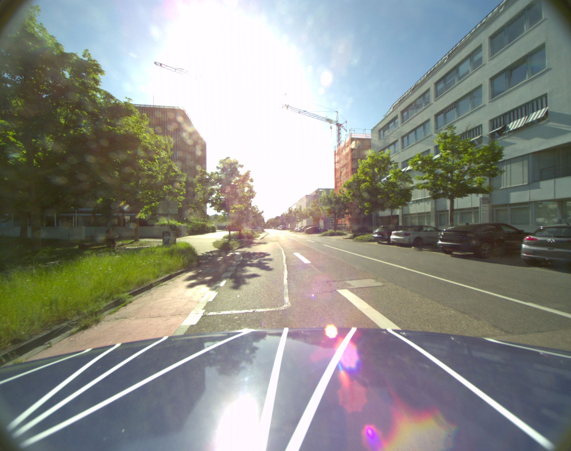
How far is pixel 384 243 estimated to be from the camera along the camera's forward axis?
1623cm

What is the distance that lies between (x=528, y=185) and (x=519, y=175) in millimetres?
993

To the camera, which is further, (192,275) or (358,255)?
(358,255)

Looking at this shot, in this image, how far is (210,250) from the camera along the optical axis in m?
13.7

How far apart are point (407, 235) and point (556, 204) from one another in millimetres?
11432

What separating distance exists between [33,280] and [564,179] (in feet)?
82.4

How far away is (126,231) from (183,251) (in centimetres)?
1868

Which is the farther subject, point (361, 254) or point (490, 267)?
point (361, 254)

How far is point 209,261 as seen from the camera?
10031 millimetres

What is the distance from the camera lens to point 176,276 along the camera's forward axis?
6657 millimetres

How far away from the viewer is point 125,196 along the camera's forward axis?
32.0ft

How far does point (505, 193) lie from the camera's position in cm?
1607

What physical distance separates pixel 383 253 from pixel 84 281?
39.1ft

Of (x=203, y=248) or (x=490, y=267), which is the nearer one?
(x=490, y=267)

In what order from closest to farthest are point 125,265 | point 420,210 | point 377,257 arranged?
point 125,265
point 377,257
point 420,210

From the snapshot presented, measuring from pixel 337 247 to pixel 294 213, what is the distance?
4703cm

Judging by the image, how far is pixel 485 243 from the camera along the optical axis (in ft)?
28.0

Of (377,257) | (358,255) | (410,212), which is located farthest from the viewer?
(410,212)

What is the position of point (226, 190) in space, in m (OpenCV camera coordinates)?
(-4.58, -2.88, 15.33)

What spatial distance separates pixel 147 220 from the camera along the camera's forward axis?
2368 centimetres

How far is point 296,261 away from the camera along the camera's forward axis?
30.2ft

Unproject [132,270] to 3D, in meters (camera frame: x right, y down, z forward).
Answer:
(-4.26, 1.17, 5.53)

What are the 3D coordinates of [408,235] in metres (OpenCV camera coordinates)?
(7.90, 0.48, 12.94)
